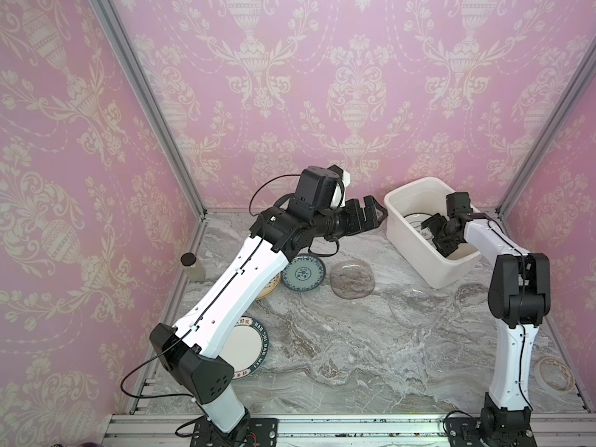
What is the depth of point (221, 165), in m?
1.12
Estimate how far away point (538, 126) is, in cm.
99.4
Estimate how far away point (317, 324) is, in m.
0.94
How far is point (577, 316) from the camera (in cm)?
91.2
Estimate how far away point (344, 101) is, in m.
0.94
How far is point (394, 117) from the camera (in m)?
0.98
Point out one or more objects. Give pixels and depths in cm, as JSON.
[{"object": "white plate green lettered rim", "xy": [248, 335], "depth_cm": 91.0}, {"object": "clear glass oval plate", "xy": [355, 279], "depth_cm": 104.5}, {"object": "glass jar with black lid", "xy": [195, 273], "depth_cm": 98.3}]
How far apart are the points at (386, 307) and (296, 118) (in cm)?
65.0
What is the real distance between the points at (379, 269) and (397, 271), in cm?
6.2
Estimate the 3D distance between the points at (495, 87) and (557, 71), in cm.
16.0
